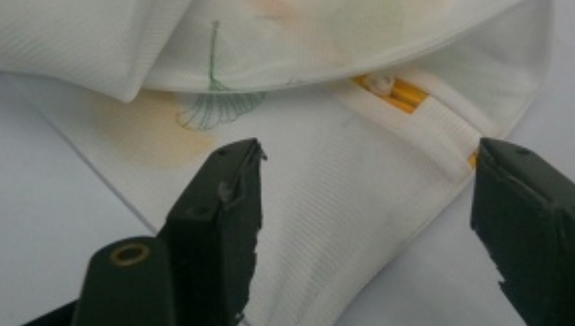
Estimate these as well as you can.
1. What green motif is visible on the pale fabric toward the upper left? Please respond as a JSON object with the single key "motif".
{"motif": "fan-shaped leaf on a long stem"}
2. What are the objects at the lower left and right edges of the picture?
They are the dark jaws of a gripper.
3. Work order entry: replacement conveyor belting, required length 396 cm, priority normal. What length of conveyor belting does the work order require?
The work order requires 396 cm of conveyor belting.
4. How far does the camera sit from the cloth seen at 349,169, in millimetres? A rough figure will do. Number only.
156
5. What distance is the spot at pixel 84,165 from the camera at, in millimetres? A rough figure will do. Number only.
162
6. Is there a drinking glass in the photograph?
No, there is not.
